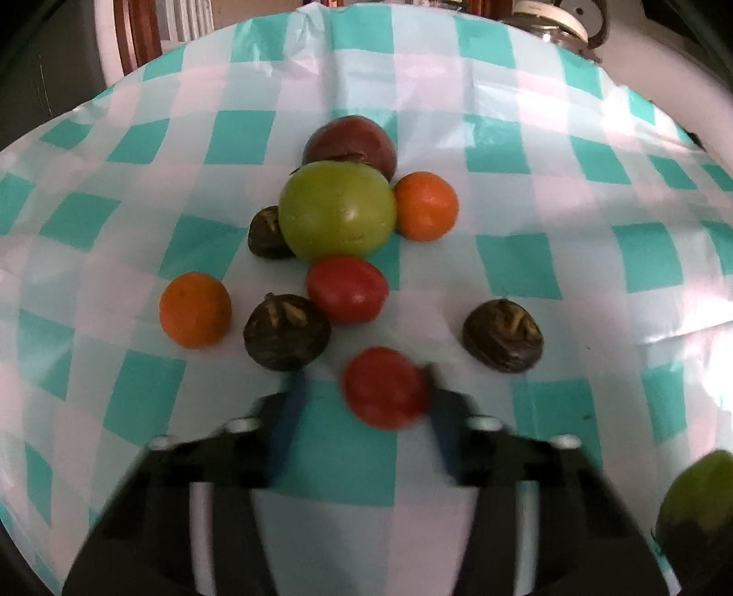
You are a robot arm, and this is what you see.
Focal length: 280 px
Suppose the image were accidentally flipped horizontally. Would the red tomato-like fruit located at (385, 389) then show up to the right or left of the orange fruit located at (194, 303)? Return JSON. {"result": "left"}
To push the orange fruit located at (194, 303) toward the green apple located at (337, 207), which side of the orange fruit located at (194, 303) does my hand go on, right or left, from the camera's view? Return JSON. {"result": "left"}
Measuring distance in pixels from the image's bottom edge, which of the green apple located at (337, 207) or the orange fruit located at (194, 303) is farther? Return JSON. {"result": "the green apple"}
